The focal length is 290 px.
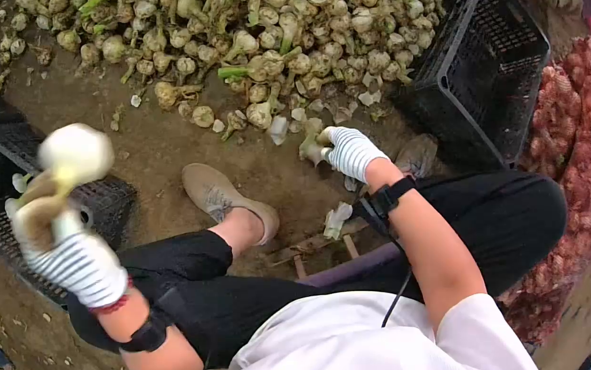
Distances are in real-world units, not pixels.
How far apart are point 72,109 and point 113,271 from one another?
2.067ft

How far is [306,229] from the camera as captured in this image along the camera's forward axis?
0.713 meters

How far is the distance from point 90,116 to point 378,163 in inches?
27.38

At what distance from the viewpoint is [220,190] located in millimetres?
620

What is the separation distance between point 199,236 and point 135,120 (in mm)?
354

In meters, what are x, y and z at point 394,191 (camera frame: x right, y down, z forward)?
(0.139, 0.011, 0.392)

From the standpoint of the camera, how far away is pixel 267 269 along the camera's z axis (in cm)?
71.8

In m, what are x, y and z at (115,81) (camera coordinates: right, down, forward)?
(-0.451, -0.257, 0.602)

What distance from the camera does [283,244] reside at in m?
0.719

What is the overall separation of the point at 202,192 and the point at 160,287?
35.7 cm

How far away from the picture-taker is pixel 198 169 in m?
0.632

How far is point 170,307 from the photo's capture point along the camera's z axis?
0.300m

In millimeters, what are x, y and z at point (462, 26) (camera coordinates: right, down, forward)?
(363, -300, 465)

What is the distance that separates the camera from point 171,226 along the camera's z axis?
67.6cm

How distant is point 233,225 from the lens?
1.882 feet

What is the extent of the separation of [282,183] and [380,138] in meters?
0.275

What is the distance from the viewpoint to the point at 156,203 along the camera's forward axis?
0.668 metres
